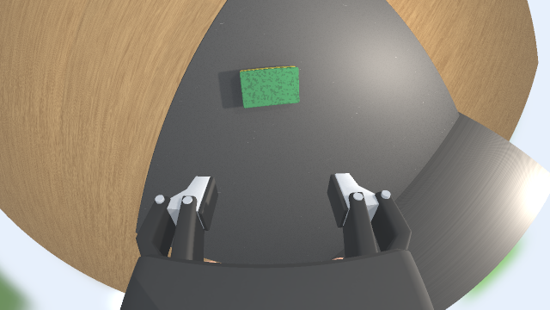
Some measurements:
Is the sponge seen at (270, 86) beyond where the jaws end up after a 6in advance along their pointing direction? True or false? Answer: True.
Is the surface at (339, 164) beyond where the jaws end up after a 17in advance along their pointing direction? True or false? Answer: False.
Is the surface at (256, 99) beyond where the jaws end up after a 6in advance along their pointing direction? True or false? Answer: True.
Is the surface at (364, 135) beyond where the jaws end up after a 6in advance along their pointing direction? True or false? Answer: True.
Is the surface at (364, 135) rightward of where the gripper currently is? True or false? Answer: True.
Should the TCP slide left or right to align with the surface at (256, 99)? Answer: left
